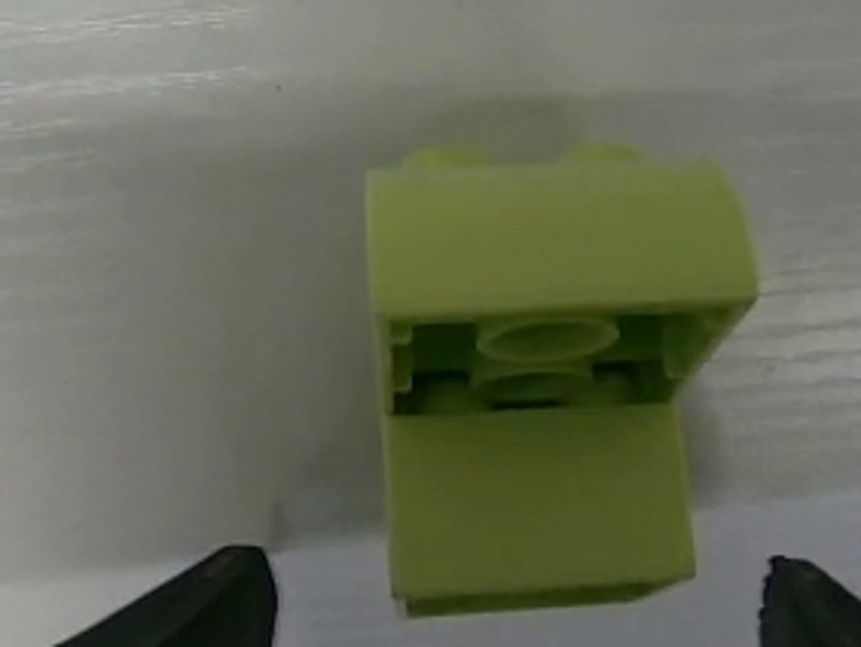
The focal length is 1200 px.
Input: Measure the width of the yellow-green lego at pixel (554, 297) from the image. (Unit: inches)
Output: 1.2 in
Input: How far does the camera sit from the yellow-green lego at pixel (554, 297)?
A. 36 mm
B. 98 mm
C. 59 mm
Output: B. 98 mm
